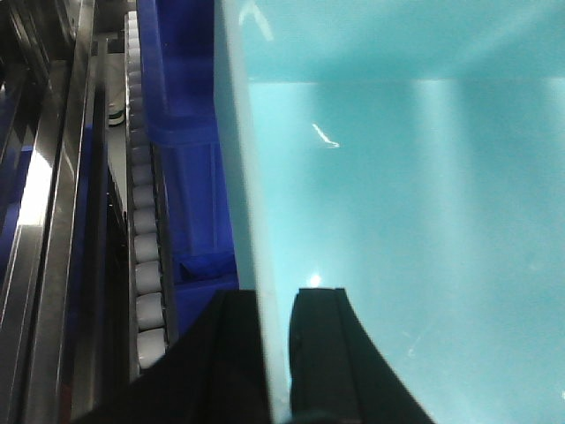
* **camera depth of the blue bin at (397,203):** 22.3 cm.
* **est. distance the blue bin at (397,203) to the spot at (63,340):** 30.2 cm.
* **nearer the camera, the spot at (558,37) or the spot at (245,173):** The spot at (245,173).
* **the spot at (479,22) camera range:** 24.3 cm.
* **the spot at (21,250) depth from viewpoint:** 39.8 cm.
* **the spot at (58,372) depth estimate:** 34.8 cm.
